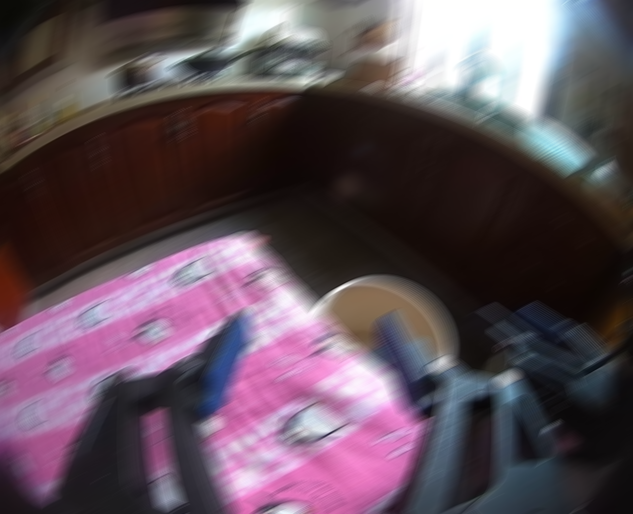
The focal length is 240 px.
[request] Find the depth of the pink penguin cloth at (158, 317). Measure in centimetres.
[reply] 28.7 centimetres
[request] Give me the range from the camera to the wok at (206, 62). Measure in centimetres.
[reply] 88.5 centimetres
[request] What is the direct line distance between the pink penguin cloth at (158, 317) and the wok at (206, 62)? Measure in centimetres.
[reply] 132.8 centimetres
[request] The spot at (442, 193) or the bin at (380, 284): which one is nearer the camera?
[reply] the bin at (380, 284)
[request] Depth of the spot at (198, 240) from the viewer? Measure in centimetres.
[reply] 123.7 centimetres
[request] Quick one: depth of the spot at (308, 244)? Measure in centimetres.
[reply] 128.8 centimetres
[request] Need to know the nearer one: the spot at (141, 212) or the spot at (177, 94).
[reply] the spot at (177, 94)
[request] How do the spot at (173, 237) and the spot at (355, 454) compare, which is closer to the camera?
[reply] the spot at (355, 454)
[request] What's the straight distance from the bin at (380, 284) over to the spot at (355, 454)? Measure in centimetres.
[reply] 36.7 centimetres
